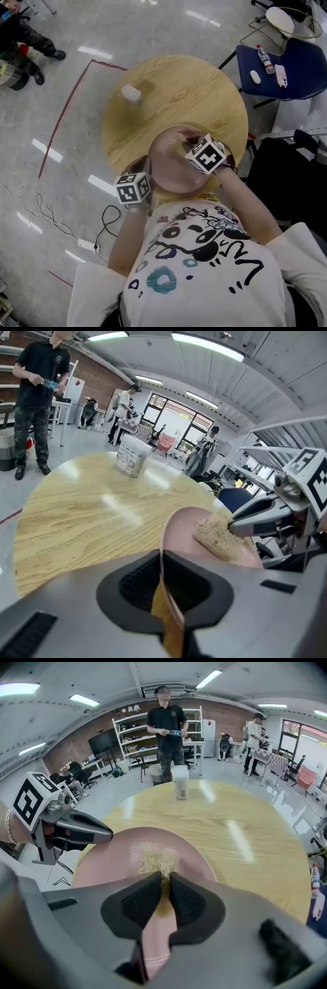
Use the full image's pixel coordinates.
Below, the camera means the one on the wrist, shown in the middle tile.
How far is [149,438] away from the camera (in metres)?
3.114

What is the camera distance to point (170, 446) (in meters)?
4.422

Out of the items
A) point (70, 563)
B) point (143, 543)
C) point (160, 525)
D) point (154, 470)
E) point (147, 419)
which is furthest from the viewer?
point (147, 419)

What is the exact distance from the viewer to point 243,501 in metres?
0.948

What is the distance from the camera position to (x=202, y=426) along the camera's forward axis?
4356mm

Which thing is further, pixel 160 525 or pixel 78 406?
pixel 78 406

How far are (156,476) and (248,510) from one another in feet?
0.833

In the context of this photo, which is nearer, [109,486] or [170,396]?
[109,486]

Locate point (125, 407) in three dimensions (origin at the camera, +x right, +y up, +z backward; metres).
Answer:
(-0.922, 2.169, -2.246)

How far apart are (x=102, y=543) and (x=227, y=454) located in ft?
18.810

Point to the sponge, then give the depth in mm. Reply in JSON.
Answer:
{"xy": [218, 535], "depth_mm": 162}

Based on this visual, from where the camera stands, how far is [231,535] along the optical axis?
16.0cm

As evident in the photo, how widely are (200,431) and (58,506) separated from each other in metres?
5.515

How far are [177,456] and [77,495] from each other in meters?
5.489

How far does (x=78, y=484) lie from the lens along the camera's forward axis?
0.523 ft

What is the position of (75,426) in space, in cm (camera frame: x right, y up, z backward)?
(-288.3, 226.2, -269.0)

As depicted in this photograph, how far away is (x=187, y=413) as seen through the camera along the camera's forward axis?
425.2 centimetres

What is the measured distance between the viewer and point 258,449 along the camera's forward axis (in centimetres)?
135.0
